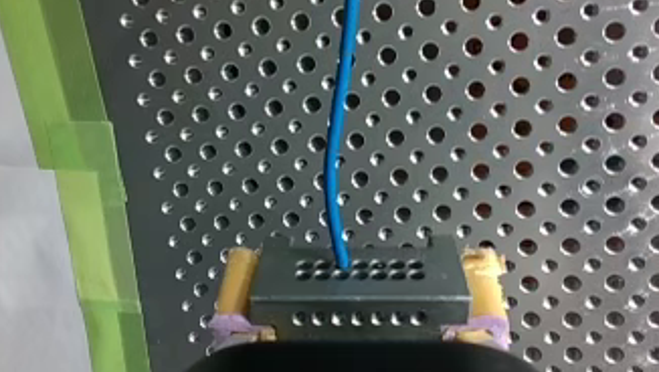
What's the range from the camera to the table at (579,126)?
0.277m
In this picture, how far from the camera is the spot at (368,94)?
0.295m
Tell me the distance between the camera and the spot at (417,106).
0.291m
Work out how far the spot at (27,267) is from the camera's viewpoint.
0.380m
